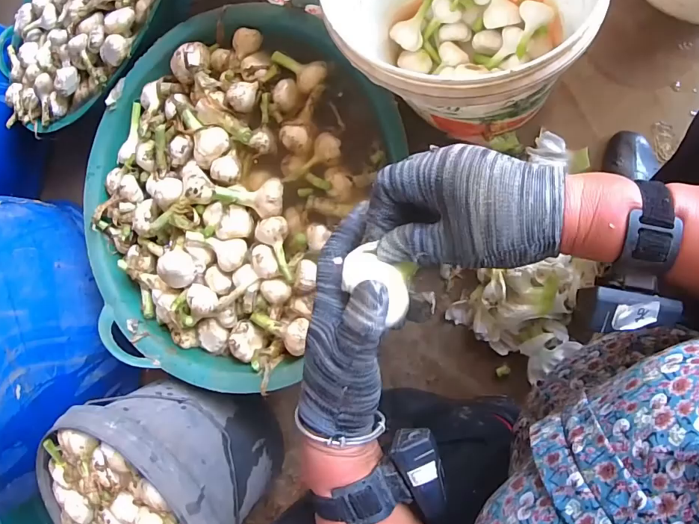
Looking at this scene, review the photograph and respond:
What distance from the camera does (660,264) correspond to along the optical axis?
0.727 ft

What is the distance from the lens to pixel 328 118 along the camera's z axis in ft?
1.92

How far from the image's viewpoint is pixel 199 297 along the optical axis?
61.3cm

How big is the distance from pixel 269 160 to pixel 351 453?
42.8cm

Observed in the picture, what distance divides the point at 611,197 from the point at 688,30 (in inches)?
23.12

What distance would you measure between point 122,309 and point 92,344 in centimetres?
14.8

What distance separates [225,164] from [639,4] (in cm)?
68.2

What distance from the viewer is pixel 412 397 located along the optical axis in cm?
68.6

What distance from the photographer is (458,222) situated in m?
0.26

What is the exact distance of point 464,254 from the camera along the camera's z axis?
0.864 ft

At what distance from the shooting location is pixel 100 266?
2.237 ft

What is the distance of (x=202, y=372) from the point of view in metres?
0.62

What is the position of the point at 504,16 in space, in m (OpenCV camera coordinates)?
(0.195, -0.336, 0.533)

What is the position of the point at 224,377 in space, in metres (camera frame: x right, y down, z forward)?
(-0.179, 0.158, 0.614)

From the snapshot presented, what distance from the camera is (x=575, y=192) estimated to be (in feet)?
0.79

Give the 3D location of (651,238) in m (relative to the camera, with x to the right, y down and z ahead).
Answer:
(0.168, -0.012, 0.219)
